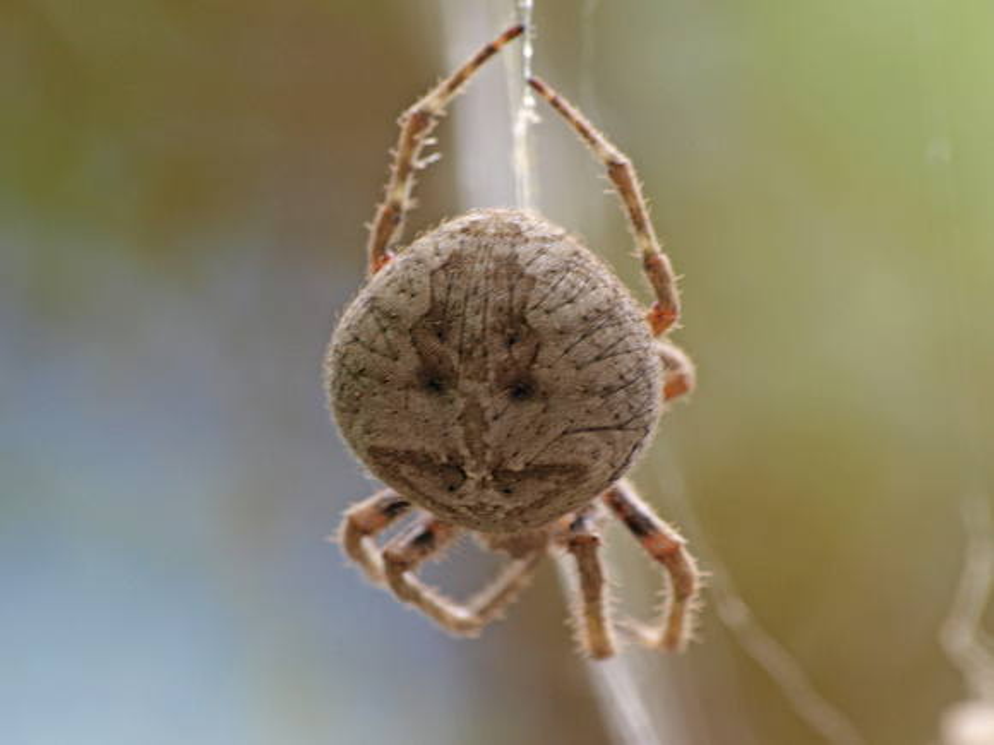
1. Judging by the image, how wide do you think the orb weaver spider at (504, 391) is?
0.016 metres
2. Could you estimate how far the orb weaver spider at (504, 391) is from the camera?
0.052 metres
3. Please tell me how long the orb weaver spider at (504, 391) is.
0.026 metres
